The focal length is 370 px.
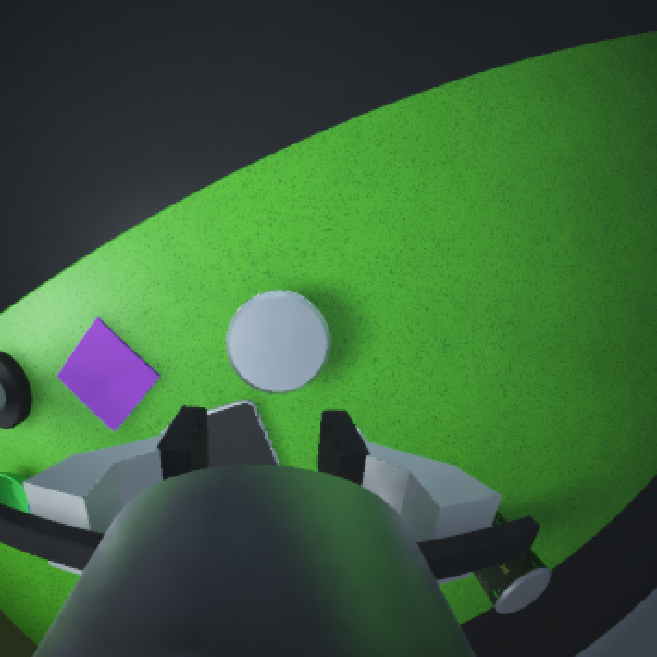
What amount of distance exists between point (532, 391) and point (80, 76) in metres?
1.658

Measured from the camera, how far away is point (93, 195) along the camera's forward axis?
3.361 feet

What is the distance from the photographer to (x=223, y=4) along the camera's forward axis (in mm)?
963

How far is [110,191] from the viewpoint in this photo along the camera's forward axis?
1.032 m

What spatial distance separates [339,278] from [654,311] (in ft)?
1.560

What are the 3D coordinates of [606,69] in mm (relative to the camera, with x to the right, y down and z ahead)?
(428, -343, 329)

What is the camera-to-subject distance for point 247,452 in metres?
0.327

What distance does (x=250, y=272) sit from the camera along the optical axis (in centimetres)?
31.0

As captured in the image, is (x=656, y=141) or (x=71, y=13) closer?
(x=656, y=141)

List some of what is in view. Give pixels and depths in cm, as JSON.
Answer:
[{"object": "can", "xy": [278, 343], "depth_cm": 28.7}, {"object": "tile", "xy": [108, 374], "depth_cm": 30.1}]

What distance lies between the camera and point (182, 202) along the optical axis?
292mm

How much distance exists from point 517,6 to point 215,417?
2.056 m

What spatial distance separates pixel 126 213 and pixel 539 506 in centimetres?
132.1

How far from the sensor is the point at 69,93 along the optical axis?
36.78 inches

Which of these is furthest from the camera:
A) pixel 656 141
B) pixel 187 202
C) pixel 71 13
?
pixel 71 13

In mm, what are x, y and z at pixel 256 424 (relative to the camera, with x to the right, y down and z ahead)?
(-64, 89, 323)

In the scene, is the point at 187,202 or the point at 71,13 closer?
the point at 187,202

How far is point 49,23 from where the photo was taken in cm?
83.8
